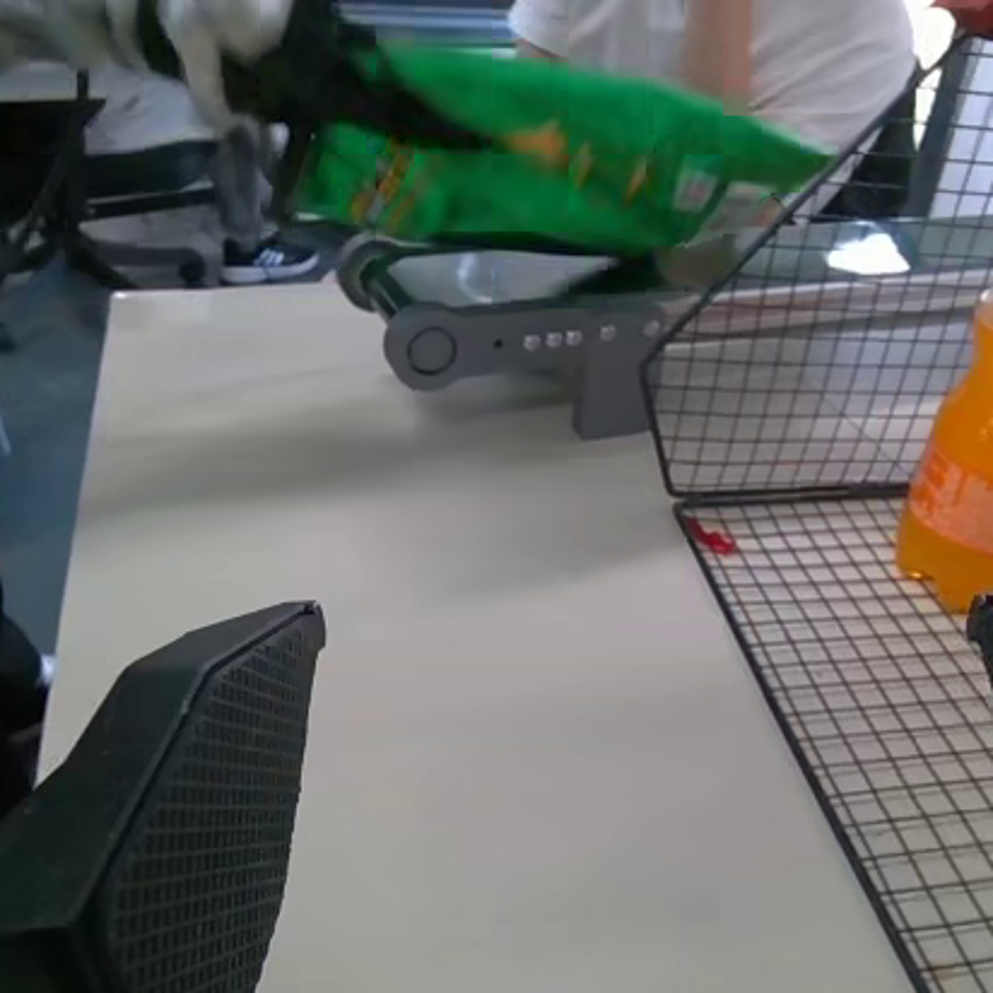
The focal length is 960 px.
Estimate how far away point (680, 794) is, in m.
0.307
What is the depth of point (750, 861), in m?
0.288
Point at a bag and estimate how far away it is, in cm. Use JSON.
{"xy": [603, 162], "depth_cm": 41.6}
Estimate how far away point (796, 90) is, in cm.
88.8
